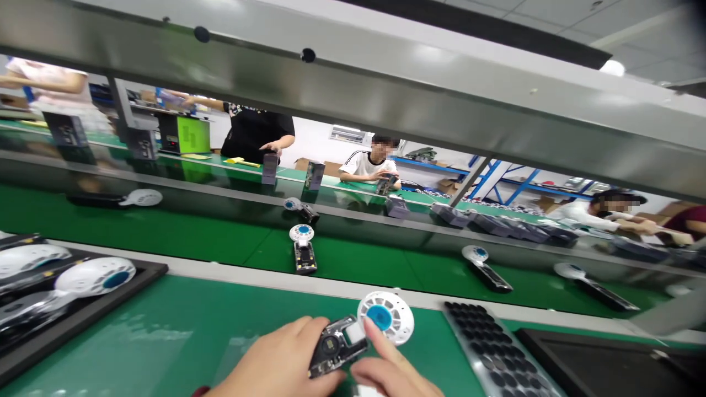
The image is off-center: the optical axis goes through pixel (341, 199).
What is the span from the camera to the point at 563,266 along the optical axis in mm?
601

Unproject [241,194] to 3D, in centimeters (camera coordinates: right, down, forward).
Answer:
(-41.2, -2.6, 71.3)

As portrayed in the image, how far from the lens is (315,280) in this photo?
1.166 feet

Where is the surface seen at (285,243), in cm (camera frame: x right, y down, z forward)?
(-14.8, 15.4, 45.6)

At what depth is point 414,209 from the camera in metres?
1.102

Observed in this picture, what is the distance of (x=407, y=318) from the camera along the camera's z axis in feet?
0.637

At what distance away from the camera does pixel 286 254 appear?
0.419 metres

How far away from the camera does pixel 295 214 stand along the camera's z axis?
656mm

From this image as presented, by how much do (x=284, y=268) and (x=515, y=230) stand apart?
3.727 ft

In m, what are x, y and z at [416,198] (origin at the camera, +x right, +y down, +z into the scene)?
(0.533, -0.009, 1.235)

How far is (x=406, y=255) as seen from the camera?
0.535 m

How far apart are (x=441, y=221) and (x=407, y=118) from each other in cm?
83.5

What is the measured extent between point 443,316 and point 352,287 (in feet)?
0.611

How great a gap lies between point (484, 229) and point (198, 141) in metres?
1.939

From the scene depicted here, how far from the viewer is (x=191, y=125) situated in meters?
1.123

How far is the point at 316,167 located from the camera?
0.914 meters
